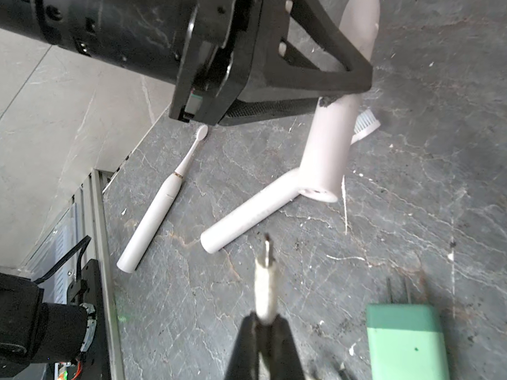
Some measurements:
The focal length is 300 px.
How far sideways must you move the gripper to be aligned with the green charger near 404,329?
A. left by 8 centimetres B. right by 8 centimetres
B
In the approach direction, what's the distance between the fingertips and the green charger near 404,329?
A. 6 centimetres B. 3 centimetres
A
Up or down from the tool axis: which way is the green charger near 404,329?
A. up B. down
B
